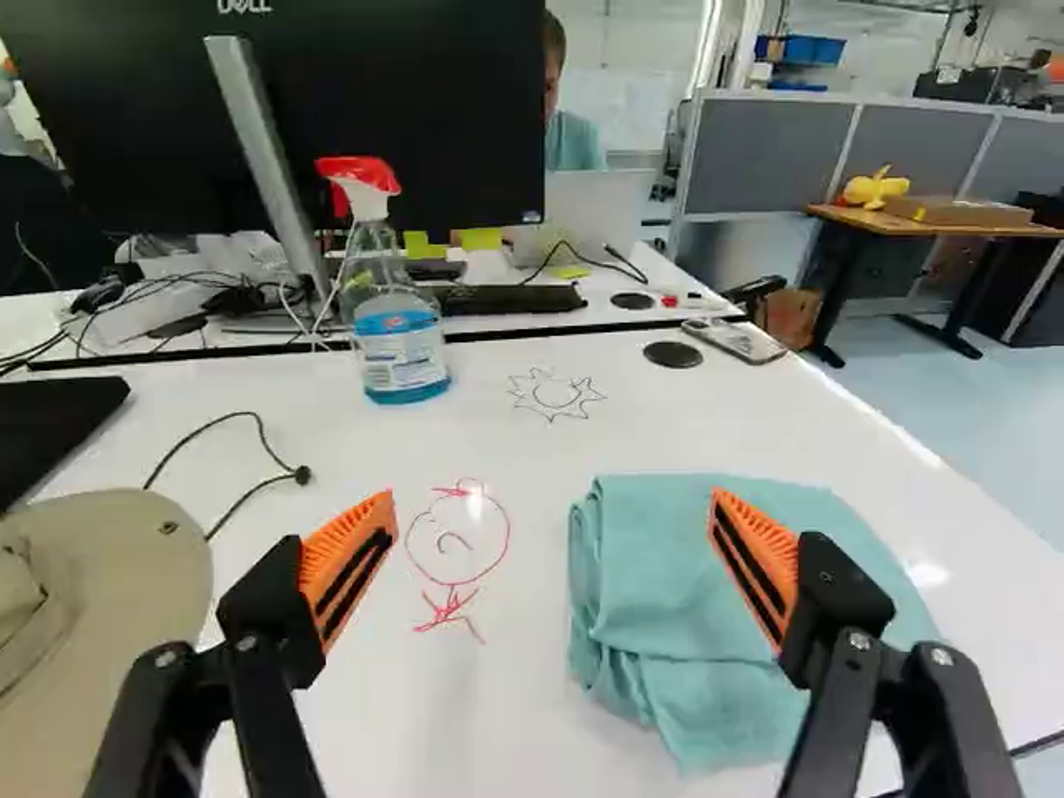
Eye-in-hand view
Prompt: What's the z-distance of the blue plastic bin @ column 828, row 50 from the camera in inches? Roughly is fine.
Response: That's 152 in.

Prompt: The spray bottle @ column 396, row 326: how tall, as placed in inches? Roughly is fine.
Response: It stands 10 in high.

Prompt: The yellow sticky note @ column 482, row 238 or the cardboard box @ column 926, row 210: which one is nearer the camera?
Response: The closer one is the yellow sticky note.

